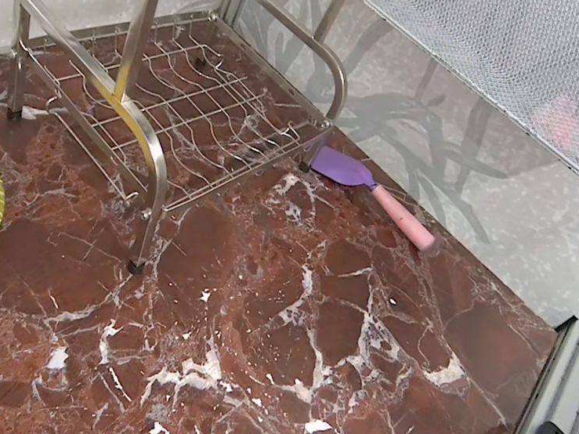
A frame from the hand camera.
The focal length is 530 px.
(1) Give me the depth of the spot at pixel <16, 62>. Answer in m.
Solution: 0.520
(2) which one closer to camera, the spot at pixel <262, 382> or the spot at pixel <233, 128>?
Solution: spot at pixel <262, 382>
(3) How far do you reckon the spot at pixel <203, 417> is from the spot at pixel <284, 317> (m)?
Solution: 0.144
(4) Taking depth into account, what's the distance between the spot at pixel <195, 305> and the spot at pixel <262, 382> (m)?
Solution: 0.096
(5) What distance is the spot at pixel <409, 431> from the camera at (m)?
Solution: 0.554
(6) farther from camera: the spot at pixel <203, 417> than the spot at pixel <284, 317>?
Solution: No
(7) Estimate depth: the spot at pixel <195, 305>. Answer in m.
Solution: 0.527
